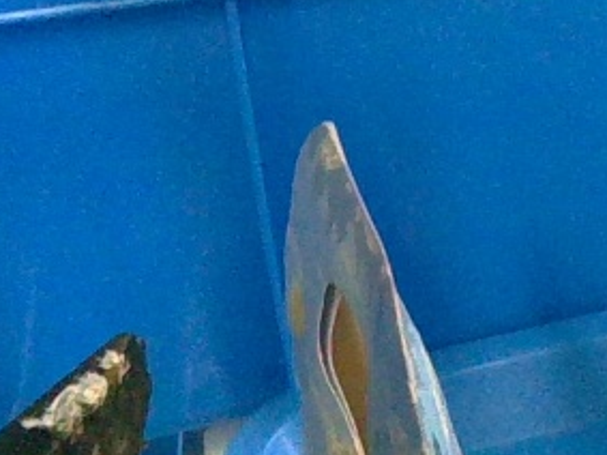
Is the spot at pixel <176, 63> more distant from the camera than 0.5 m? no
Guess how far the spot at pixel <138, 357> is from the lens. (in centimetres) around 10.2 cm
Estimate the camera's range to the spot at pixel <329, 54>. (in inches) around 9.3 in
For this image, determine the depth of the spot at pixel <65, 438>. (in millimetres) around 83 mm
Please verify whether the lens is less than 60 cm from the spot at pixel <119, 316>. yes
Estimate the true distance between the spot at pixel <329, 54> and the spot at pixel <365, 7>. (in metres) around 0.017 m
